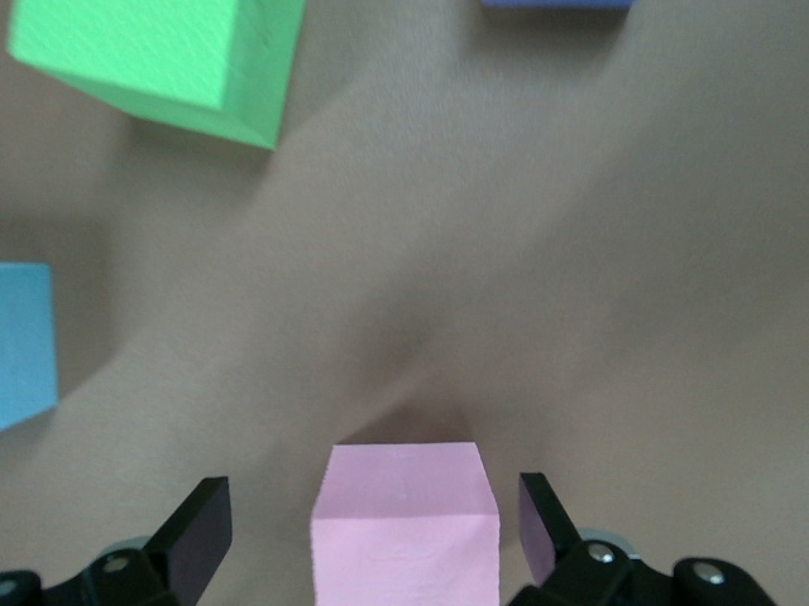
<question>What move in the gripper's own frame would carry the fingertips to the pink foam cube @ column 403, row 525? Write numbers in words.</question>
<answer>one centimetre right, one centimetre down and one centimetre back</answer>
